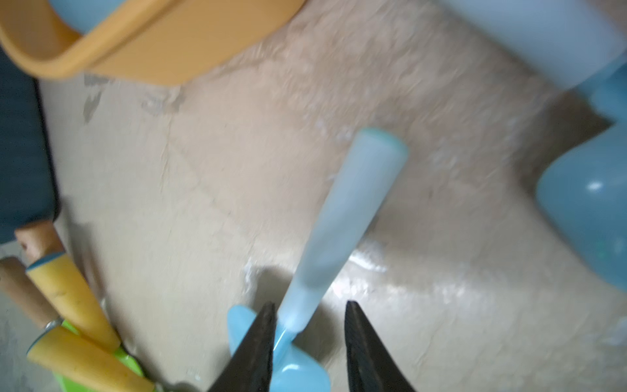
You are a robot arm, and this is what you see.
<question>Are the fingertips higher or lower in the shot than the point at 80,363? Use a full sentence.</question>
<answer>The fingertips are higher in the shot.</answer>
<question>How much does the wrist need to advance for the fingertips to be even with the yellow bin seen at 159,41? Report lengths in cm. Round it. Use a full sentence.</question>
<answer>Measured along the approach axis, the fingertips are short of the yellow bin seen at 159,41 by 5 cm.</answer>
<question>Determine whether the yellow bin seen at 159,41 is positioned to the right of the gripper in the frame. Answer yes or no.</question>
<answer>no</answer>
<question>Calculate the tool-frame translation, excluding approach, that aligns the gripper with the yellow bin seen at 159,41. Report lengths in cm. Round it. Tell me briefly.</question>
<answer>Shift 7 cm to the left and 10 cm up.</answer>
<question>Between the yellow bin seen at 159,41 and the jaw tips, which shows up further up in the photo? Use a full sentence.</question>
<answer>In the photo, the yellow bin seen at 159,41 appears further up.</answer>
